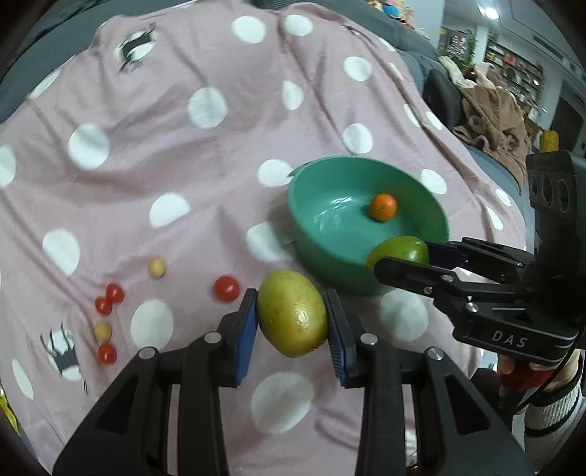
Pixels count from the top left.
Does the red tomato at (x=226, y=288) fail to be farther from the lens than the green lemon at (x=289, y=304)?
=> No.
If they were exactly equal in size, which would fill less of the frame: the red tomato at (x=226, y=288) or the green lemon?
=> The red tomato.
